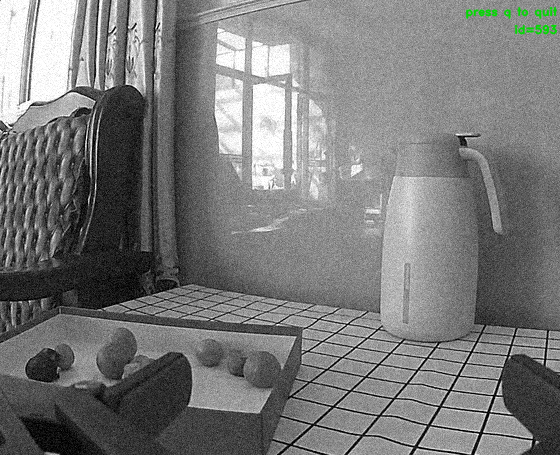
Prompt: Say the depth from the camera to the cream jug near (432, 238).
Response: 58.7 cm

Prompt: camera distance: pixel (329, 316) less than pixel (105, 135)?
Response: yes

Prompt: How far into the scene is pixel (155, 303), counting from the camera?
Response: 81.6 cm

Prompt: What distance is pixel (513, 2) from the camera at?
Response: 62.8 cm

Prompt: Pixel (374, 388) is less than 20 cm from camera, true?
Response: no

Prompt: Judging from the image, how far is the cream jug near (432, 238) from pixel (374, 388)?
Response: 21.4 cm

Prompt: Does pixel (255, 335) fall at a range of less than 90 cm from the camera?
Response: yes

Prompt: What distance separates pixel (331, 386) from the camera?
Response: 48.3 cm

